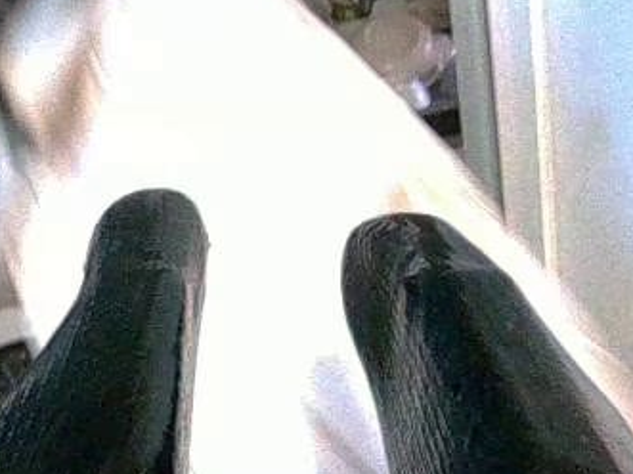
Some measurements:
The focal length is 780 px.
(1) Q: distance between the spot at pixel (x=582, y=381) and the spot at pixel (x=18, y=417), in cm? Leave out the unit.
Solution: 4.8
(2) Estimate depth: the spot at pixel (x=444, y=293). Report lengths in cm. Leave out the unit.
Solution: 7.9
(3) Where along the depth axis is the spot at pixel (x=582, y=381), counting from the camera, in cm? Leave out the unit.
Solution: 7.2
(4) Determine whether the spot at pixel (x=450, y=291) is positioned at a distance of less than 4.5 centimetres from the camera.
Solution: Nope.
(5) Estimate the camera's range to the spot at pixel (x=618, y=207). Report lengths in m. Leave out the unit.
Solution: 0.355
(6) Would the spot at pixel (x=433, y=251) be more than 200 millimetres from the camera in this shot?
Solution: Nope.
